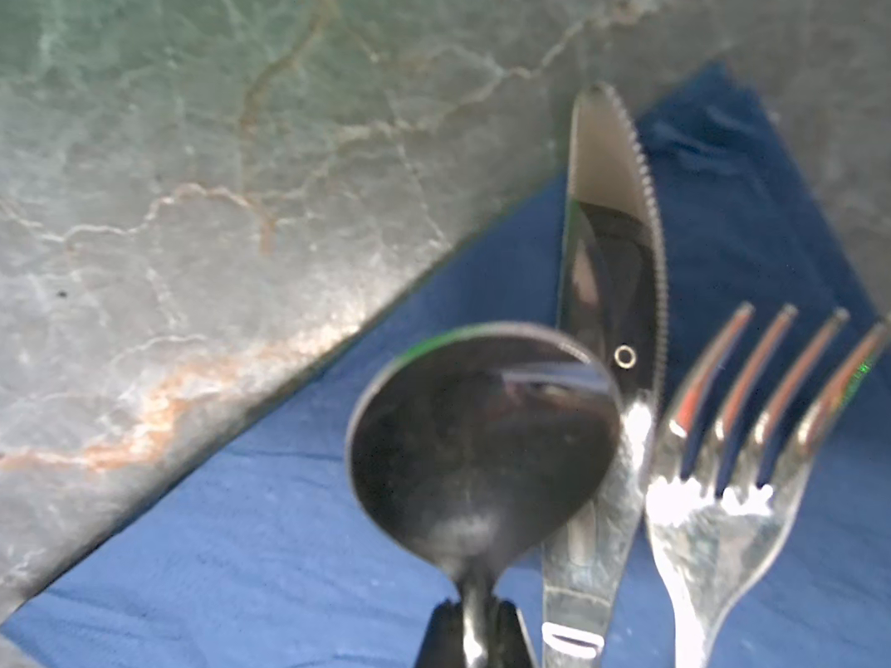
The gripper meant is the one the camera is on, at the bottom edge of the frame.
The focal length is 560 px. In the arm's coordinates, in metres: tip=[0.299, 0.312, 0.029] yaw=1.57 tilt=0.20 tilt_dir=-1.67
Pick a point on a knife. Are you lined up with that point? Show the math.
Knife: pixel (580, 589)
Spot straight below the gripper: (479, 559)
Offset right in the picture: about 0.019 m
Offset up in the picture: about 0.001 m
Picture right, in the arm's axes = (cos(yaw), sin(yaw)) = (cos(1.57), sin(1.57)) = (0.001, 1.000)
Picture up, in the arm's axes = (-sin(yaw), cos(yaw)) = (-1.000, 0.001)
Move = offset right * picture right + offset up * picture up = 0.019 * (0.001, 1.000) + 0.001 * (-1.000, 0.001) = (-0.001, 0.019) m
Target = tip + move = (0.299, 0.312) + (-0.001, 0.019) = (0.298, 0.331) m
Length of the move = sqrt((-0.001)^2 + 0.019^2) = 0.019 m
Lined up (within 0.02 m)? 0.019 < 0.02, so yes
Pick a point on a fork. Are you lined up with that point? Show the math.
Fork: pixel (718, 537)
Spot straight below the gripper: (479, 559)
Offset right in the picture: about 0.041 m
Offset up in the picture: about 0.015 m
Picture right, in the arm's axes = (cos(yaw), sin(yaw)) = (cos(1.57), sin(1.57)) = (0.001, 1.000)
Picture up, in the arm's axes = (-sin(yaw), cos(yaw)) = (-1.000, 0.001)
Move = offset right * picture right + offset up * picture up = 0.041 * (0.001, 1.000) + 0.015 * (-1.000, 0.001) = (-0.015, 0.041) m
Target = tip + move = (0.299, 0.312) + (-0.015, 0.041) = (0.284, 0.353) m
Length of the move = sqrt((-0.015)^2 + 0.041^2) = 0.044 m
Lined up (within 0.02 m)? 0.044 >= 0.02, so no
